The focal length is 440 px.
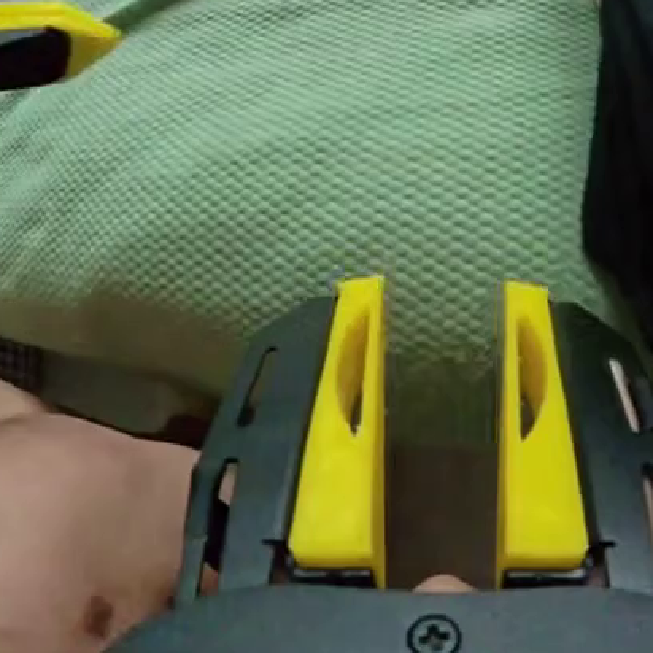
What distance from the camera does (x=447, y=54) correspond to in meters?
0.217

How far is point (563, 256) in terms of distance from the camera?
0.176 meters

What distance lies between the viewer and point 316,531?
0.067 m

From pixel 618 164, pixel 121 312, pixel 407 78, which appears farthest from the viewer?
pixel 121 312

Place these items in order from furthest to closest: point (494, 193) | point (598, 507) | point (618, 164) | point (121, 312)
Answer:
point (121, 312), point (494, 193), point (618, 164), point (598, 507)

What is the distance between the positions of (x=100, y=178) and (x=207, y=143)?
0.086 metres

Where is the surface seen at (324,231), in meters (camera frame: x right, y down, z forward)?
(-0.002, -0.047, 0.217)

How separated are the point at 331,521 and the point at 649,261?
135mm

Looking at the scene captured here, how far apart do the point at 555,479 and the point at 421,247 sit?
0.491 ft

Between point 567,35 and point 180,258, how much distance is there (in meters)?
0.255

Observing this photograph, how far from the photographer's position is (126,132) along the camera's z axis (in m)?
0.276

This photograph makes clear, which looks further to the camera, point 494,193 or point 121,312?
point 121,312

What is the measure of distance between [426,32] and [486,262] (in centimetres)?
15.3

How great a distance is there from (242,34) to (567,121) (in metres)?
0.227

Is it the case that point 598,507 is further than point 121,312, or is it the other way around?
point 121,312

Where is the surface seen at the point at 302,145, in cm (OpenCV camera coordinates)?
(-1.6, -9.5, 22.8)

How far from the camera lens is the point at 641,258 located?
0.423 ft

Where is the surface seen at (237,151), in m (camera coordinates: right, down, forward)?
(-0.053, -0.096, 0.241)

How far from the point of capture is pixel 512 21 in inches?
8.18

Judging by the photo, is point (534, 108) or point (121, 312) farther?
point (121, 312)

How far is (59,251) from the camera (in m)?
0.284

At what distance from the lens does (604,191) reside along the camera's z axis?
161 mm

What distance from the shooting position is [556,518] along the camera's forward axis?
0.059m
